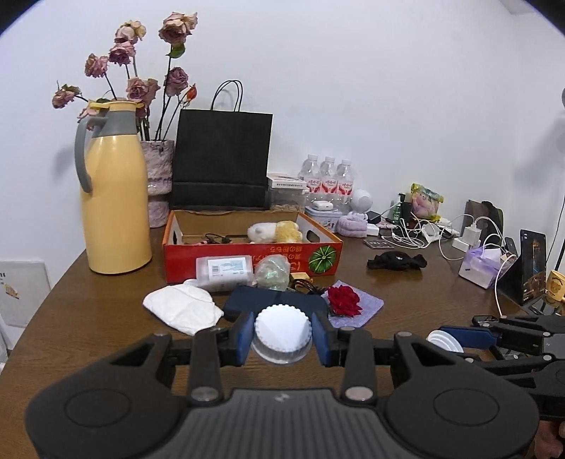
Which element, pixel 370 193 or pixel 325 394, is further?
pixel 370 193

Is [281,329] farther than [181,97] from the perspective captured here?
No

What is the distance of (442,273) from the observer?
0.587 meters

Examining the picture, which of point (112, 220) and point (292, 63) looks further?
point (292, 63)

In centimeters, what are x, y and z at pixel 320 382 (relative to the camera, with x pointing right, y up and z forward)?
(3.9, -13.9, 26.3)

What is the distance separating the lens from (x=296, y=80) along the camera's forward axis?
0.683 meters

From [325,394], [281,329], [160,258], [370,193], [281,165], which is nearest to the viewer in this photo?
[325,394]

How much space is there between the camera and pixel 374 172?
2.903 ft

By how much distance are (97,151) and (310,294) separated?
1.374ft

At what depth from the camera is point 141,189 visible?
40.7cm

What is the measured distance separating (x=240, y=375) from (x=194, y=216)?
1.445ft

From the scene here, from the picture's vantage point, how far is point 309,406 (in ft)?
0.182

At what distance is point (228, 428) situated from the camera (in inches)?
1.86

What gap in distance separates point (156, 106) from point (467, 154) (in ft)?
4.265

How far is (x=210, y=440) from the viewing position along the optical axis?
43 millimetres

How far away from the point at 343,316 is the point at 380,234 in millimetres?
518

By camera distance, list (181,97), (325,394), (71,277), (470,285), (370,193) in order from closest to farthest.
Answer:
(325,394) → (71,277) → (470,285) → (181,97) → (370,193)

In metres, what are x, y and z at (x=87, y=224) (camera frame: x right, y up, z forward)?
(-0.347, 0.054, 0.365)

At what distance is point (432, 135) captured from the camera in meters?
0.883

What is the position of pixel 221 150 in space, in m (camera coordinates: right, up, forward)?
(-0.162, 0.269, 0.625)

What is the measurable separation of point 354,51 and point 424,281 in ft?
2.538

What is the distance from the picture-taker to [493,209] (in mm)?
1124

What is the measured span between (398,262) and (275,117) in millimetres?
546
